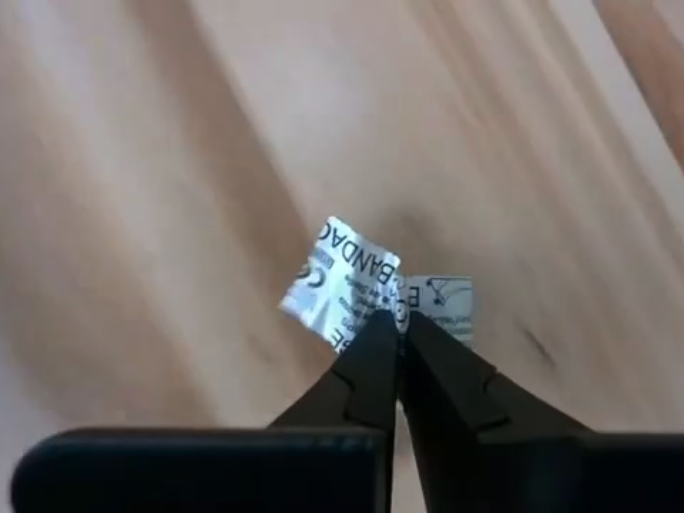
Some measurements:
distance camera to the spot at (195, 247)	4.7 inches
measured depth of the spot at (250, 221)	4.6 inches
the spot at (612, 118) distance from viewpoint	4.4 inches
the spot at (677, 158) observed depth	4.4 inches
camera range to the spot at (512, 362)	4.5 inches
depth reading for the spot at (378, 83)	4.6 inches
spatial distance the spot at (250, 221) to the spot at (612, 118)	3.7 inches
